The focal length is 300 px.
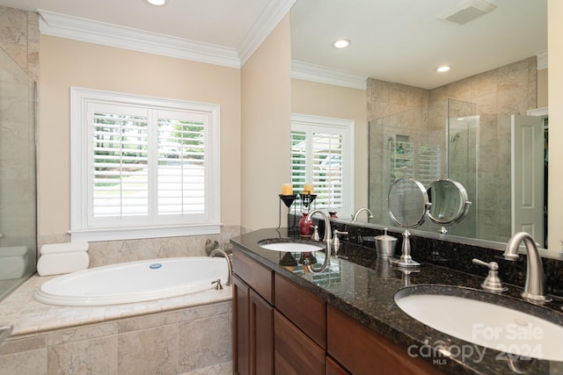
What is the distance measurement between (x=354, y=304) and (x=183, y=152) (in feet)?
9.07

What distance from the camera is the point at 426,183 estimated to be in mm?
1324

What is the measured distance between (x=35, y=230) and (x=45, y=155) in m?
0.67

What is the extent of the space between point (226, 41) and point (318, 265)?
2765mm

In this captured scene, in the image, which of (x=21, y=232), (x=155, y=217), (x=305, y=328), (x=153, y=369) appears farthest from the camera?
(x=155, y=217)

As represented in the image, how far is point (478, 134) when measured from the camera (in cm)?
111

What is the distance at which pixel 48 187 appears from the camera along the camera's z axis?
2.69 m

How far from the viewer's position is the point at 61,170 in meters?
2.72

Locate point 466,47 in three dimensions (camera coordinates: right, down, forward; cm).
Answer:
(73, -55, 117)

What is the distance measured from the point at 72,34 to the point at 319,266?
313 cm

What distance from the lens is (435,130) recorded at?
4.22 ft

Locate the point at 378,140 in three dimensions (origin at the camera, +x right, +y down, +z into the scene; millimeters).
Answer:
(535, -262, 1637)

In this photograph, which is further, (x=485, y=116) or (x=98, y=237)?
(x=98, y=237)

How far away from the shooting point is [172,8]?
2535 millimetres

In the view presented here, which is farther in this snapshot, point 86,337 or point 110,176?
point 110,176

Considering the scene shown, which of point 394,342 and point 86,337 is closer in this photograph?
point 394,342

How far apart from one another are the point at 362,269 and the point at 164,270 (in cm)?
237

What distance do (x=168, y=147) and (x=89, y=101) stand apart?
2.65 ft

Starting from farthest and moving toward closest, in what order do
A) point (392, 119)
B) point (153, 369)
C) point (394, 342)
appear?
point (153, 369), point (392, 119), point (394, 342)

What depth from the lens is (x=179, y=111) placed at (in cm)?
317

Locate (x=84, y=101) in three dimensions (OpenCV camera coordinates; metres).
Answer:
(-1.86, -0.81, 2.79)

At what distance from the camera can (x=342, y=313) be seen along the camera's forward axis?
2.84 feet

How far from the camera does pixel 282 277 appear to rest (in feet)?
4.01
